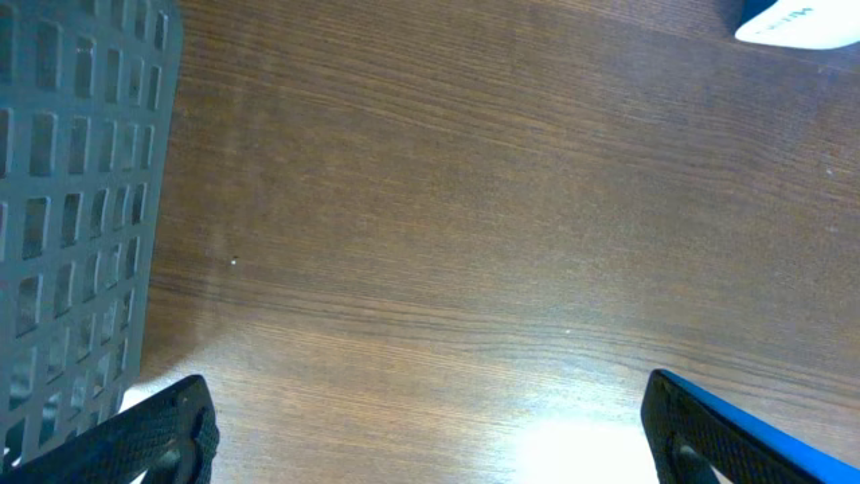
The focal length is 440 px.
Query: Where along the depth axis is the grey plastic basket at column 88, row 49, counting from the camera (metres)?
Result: 0.213
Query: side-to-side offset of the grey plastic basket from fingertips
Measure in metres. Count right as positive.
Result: -0.170
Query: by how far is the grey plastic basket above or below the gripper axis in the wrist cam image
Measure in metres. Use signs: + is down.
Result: -0.064
